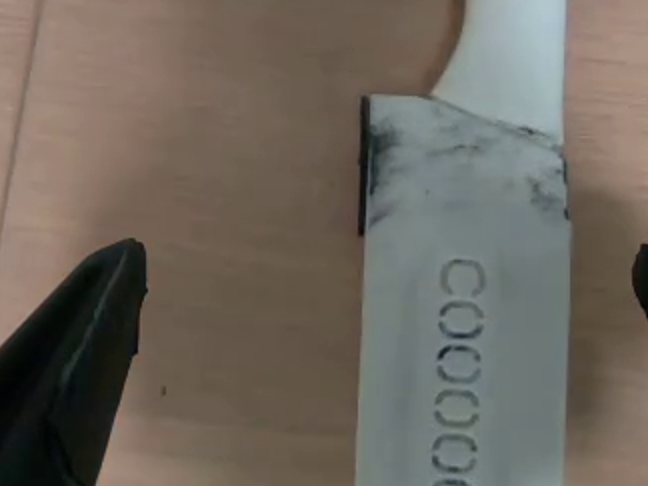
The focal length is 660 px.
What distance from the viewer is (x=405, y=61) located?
0.570ft

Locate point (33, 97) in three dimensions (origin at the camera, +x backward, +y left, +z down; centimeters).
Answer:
(-17.6, 7.7, -3.8)

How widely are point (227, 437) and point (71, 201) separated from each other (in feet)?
0.237

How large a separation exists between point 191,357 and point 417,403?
0.058 meters

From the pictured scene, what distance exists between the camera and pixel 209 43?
177 millimetres

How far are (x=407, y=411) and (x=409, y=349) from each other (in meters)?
0.013

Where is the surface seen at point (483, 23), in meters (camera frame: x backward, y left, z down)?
(-0.156, -0.038, -0.052)

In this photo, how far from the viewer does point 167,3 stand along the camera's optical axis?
7.10 inches

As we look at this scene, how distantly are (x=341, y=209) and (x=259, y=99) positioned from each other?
37 mm

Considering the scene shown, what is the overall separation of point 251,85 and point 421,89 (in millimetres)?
45

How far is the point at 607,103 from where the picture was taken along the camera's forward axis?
16.9 centimetres

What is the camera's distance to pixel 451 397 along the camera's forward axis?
13.3 cm

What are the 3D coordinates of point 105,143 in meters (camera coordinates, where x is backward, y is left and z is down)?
(-0.172, 0.057, -0.026)

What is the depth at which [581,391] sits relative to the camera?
15.4 centimetres

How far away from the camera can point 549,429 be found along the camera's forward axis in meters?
0.133

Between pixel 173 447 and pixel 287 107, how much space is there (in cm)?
9.1

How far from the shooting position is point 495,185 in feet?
0.458

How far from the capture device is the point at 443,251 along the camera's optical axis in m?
0.137
